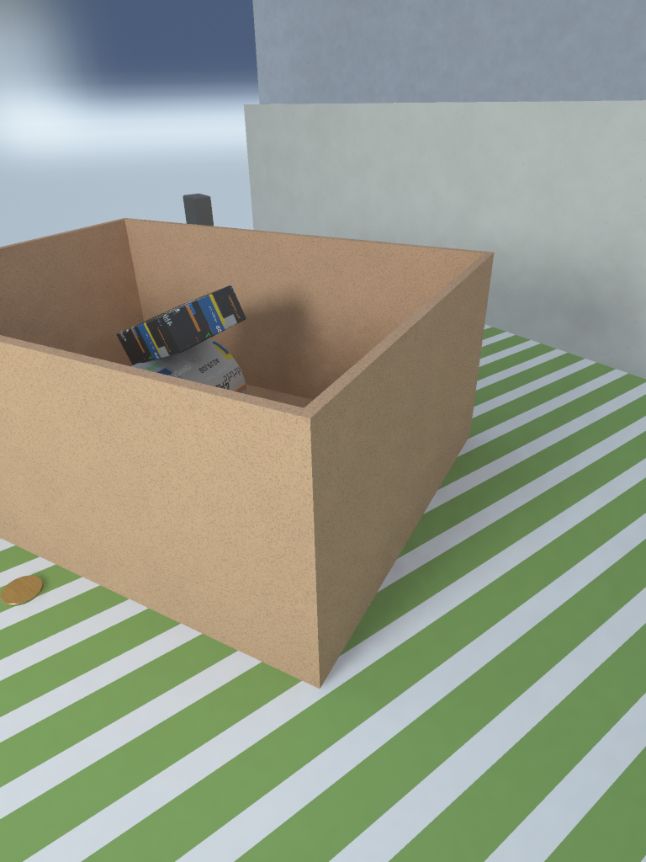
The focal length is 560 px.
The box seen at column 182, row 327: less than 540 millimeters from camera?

Yes.

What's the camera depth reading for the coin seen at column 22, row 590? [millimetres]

372 millimeters.

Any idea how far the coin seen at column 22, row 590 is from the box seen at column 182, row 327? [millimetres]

213 millimeters.

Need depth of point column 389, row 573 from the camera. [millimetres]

382 millimeters.

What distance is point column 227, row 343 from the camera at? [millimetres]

618 millimeters.

